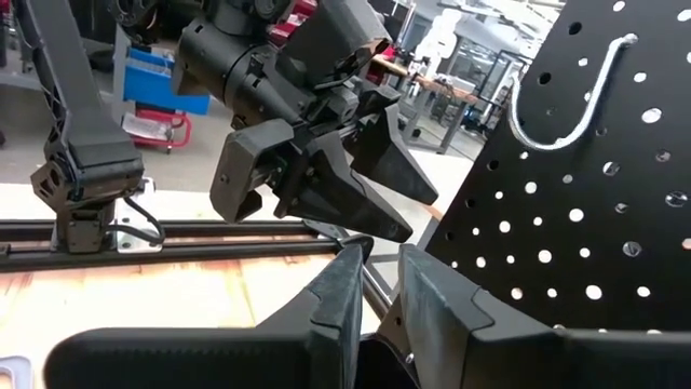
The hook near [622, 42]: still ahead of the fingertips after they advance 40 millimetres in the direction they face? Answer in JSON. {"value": true}
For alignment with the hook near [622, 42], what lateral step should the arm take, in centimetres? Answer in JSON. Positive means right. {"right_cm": 11.4}
